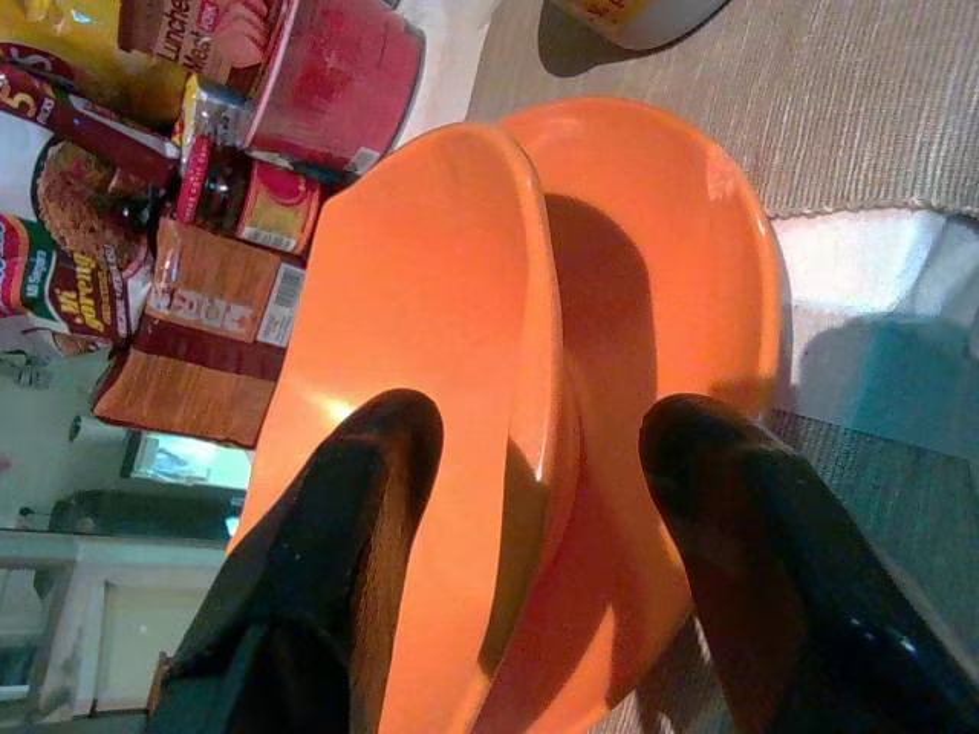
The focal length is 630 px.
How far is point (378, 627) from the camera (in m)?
0.072
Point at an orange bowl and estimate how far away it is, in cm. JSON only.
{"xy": [661, 233], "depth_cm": 15.4}
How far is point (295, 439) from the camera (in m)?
0.241
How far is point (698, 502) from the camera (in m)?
0.091
